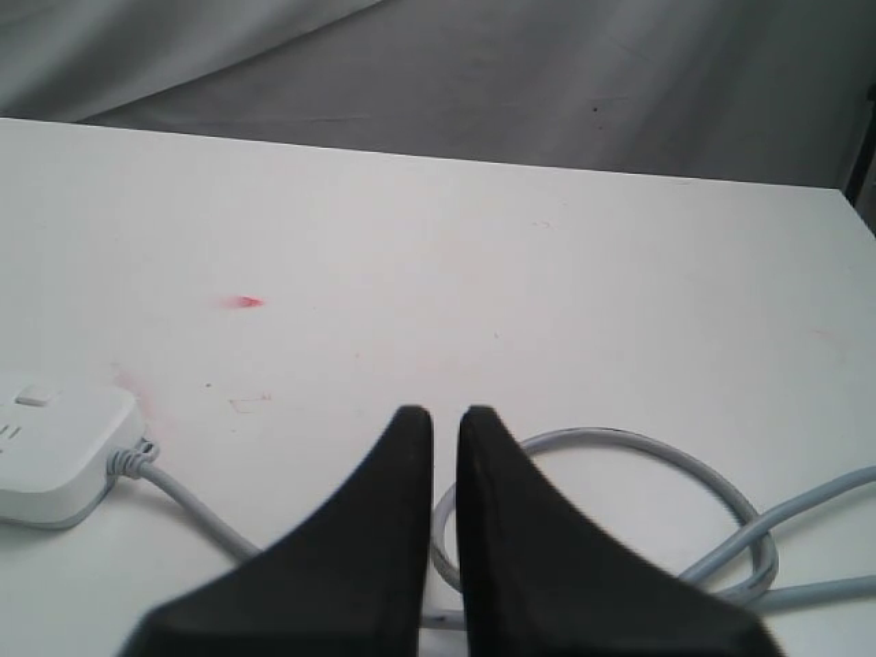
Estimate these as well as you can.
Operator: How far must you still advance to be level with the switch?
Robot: about 8.0 inches
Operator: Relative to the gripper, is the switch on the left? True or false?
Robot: true
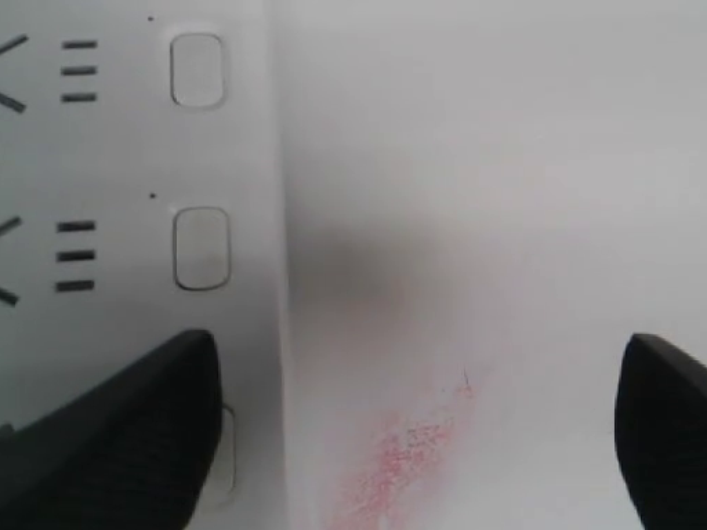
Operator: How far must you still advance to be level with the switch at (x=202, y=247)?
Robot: about 1.4 inches
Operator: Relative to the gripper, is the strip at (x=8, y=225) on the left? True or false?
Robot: true
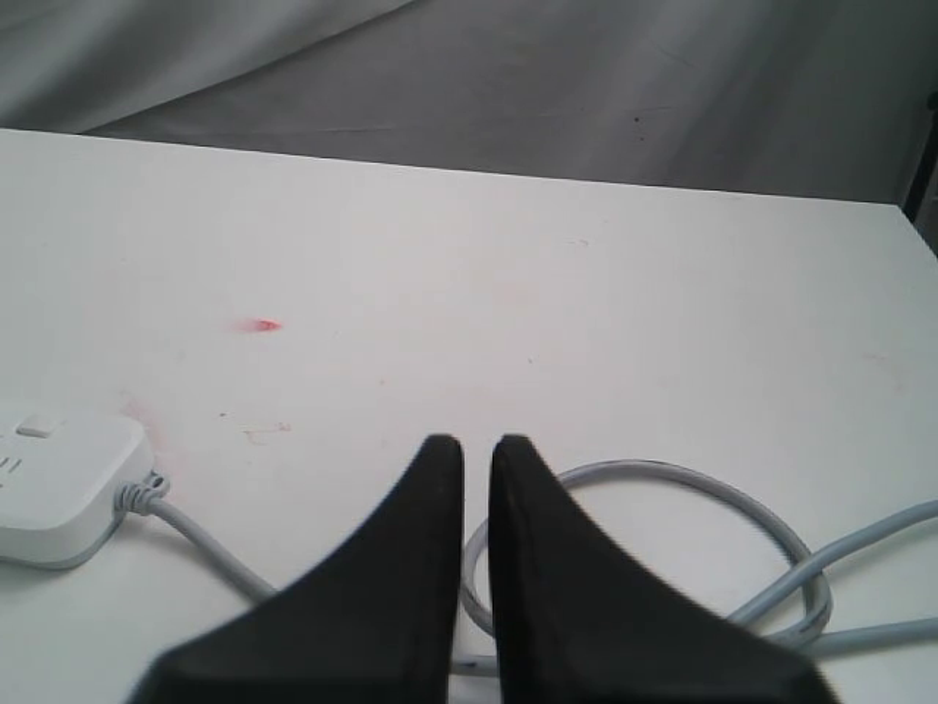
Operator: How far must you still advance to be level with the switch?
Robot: about 8.0 inches
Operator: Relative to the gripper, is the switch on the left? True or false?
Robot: true
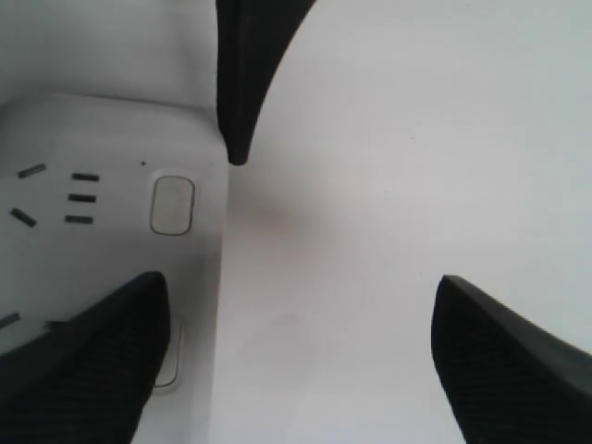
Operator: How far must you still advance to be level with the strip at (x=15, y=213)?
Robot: about 0.7 inches
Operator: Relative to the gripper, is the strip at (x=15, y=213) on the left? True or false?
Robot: true
